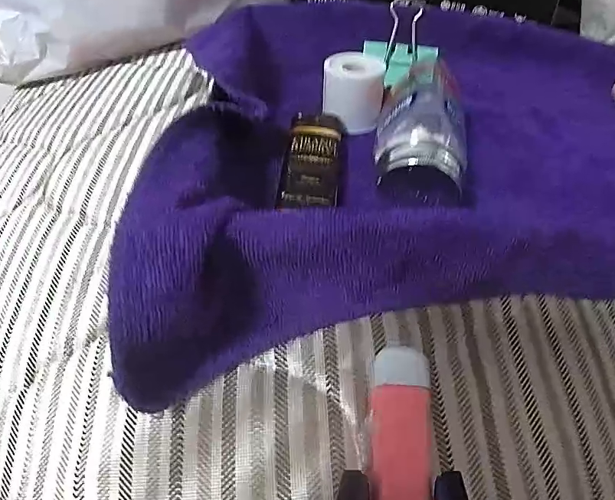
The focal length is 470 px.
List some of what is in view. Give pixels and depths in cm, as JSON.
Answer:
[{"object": "white tape roll", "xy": [351, 91], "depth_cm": 20.5}, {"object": "dark gold box", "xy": [313, 160], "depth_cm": 18.8}]

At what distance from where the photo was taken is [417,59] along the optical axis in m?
0.24

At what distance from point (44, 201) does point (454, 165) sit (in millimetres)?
193

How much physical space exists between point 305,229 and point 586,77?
272mm

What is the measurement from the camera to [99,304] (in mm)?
164

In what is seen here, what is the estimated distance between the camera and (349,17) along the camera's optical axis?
0.894 feet

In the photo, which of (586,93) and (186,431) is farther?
(586,93)

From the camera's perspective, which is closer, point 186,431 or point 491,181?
point 186,431

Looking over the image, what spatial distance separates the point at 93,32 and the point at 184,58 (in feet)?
0.23

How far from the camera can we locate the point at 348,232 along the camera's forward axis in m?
0.13

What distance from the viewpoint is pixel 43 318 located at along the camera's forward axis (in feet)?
0.53

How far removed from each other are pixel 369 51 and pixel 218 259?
0.17m

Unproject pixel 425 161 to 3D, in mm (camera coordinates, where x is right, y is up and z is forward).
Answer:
(39, 31, 157)

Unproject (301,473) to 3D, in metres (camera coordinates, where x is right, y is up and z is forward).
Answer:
(-0.003, -0.061, 0.119)

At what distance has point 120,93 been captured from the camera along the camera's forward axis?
27.9cm

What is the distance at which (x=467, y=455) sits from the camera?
0.394ft

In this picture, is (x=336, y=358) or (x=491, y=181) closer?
(x=336, y=358)

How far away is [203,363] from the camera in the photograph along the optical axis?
0.14m
